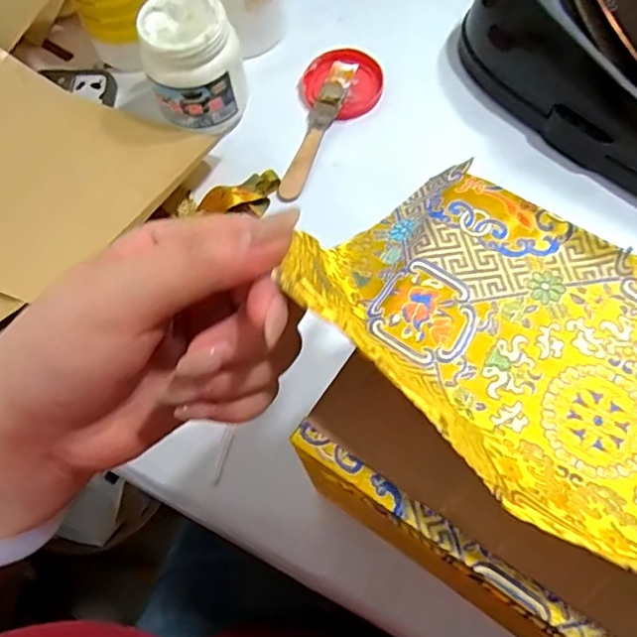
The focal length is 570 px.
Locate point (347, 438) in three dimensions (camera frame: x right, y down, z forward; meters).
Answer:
(0.011, 0.045, 0.215)

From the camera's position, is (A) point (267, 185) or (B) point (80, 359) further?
(A) point (267, 185)

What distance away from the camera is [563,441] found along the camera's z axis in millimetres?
211

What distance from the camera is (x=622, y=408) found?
0.702 ft

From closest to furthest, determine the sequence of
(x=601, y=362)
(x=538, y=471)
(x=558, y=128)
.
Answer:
1. (x=538, y=471)
2. (x=601, y=362)
3. (x=558, y=128)

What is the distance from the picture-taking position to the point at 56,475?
22.0 centimetres

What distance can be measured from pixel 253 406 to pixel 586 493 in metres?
0.124

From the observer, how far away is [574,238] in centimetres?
24.0

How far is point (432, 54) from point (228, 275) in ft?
1.427

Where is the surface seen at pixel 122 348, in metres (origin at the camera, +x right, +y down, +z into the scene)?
(-0.064, 0.010, 0.186)

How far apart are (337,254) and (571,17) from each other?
31.6 cm

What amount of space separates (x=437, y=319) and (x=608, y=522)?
93 mm

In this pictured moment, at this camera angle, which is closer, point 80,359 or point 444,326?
point 80,359

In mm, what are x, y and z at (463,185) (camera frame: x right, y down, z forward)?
(65, -60, 254)

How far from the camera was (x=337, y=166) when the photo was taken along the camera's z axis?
477 millimetres

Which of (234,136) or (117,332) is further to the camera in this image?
(234,136)

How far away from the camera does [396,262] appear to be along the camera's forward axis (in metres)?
0.253

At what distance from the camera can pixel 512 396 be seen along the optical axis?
0.218m

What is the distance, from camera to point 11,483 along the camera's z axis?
0.722 ft

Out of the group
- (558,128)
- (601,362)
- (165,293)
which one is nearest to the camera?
(165,293)

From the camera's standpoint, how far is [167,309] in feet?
0.599

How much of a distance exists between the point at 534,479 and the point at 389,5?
1.648 ft

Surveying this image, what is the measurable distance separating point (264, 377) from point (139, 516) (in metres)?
0.715
